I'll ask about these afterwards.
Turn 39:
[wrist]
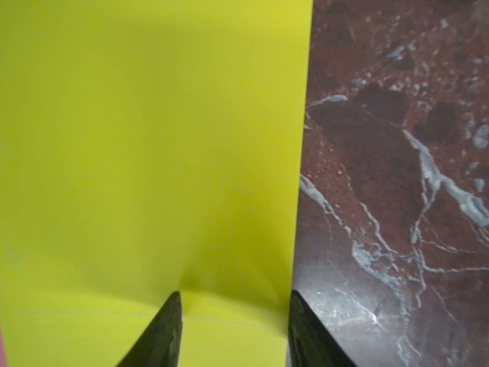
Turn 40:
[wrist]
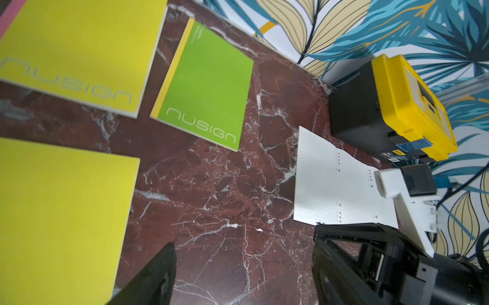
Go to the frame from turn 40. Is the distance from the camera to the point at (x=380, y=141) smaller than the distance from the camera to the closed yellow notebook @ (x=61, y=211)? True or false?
False
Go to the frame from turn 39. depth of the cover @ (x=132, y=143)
83 millimeters
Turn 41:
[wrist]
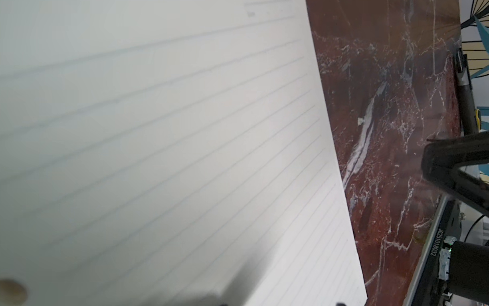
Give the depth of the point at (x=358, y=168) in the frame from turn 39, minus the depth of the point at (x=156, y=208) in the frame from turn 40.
-138 millimeters
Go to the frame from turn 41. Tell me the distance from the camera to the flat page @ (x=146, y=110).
89 millimeters
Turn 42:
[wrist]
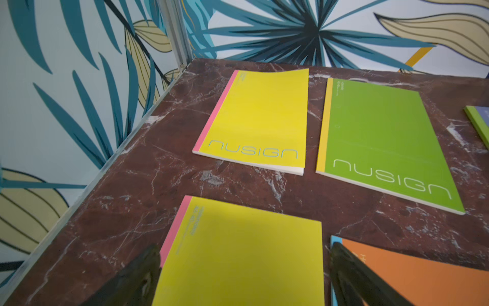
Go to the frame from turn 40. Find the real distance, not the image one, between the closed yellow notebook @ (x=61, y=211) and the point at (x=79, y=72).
157 millimeters
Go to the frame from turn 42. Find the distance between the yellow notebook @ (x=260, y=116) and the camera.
270 millimeters
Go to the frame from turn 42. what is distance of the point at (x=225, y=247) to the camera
164 millimeters
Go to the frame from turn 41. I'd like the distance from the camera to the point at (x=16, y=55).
74 millimeters
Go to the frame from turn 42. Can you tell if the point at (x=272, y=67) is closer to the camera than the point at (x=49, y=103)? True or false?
False
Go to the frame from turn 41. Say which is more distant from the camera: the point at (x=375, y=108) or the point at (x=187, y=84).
The point at (x=375, y=108)
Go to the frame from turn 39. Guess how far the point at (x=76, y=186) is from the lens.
86 millimeters
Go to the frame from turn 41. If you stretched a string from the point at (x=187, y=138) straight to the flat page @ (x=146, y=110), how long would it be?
15 millimeters
